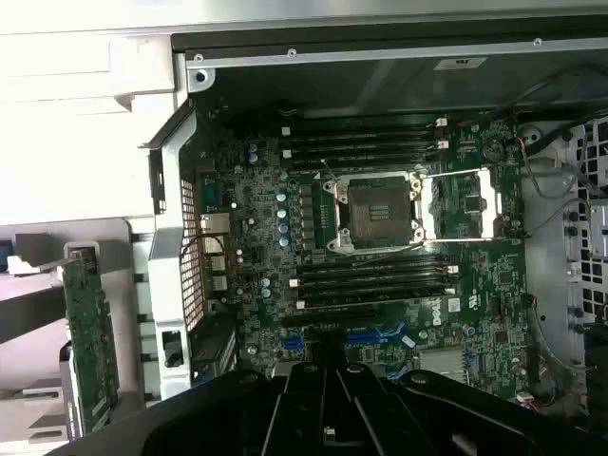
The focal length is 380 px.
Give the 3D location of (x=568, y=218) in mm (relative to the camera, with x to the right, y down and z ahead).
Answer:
(272, -14, 379)

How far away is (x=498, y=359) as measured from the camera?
367 millimetres

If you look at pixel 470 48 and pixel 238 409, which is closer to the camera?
pixel 238 409

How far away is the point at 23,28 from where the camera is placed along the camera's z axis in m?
0.353

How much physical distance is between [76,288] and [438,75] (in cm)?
31.8

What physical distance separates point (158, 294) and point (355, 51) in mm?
170

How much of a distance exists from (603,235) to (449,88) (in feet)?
0.543

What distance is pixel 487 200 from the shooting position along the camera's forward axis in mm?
313

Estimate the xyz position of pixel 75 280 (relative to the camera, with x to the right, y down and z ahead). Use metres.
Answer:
(-0.179, 0.038, 0.292)

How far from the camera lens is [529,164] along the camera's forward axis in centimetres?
37.7

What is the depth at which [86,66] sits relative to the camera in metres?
0.356

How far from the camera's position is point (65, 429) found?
0.336 metres

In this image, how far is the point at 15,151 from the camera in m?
0.357

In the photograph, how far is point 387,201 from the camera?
0.355 meters

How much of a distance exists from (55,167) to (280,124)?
22.3 centimetres

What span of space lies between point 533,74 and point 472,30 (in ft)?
0.328

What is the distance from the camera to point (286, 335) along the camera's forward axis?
14.00 inches

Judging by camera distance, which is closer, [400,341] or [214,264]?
[214,264]

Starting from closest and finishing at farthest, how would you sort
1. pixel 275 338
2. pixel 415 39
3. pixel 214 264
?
pixel 415 39, pixel 214 264, pixel 275 338

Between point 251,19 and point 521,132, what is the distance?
11.43 inches

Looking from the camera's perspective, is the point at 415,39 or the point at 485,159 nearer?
the point at 415,39

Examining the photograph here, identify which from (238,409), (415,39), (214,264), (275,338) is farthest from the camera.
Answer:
(275,338)

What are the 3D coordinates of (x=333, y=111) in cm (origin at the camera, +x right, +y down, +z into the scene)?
(2.8, -11.1, 34.2)
